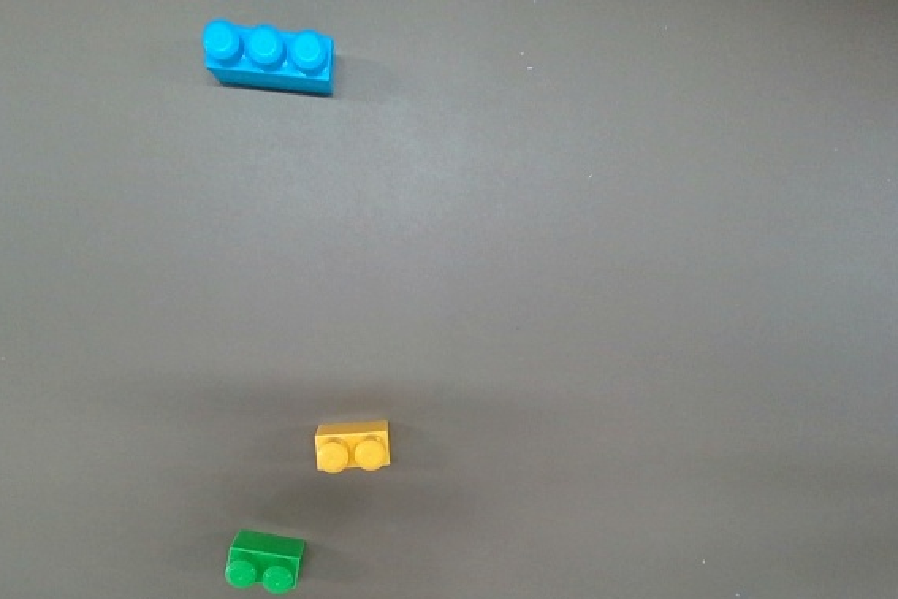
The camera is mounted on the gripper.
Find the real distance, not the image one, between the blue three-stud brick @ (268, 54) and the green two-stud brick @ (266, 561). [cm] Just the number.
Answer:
40.3
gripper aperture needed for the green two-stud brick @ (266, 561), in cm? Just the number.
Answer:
6.4
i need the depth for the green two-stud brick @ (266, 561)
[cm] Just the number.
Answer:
53.1
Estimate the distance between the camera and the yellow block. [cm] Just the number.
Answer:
50.7
